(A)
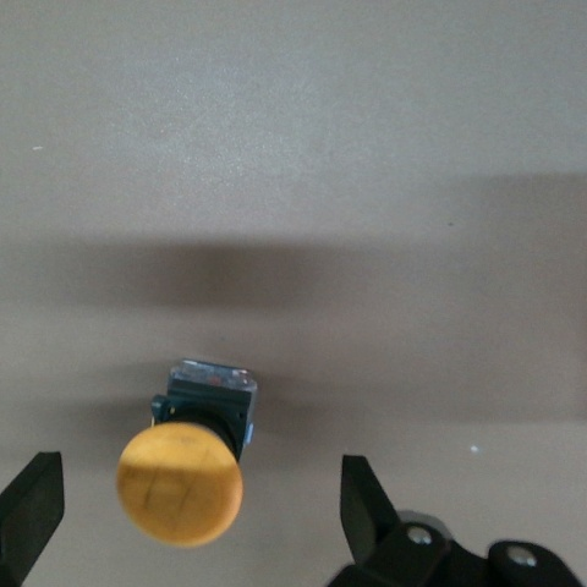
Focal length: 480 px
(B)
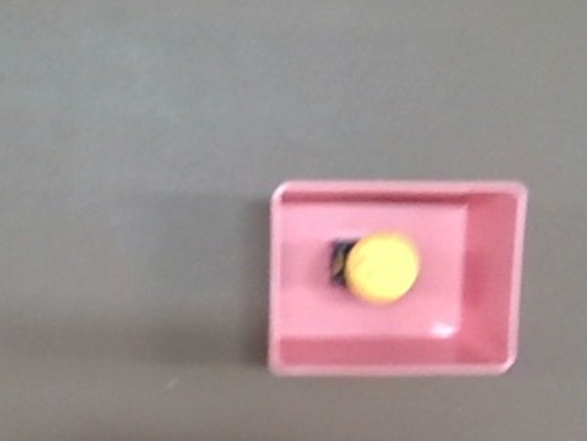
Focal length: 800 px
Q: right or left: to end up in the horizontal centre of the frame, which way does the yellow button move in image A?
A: right
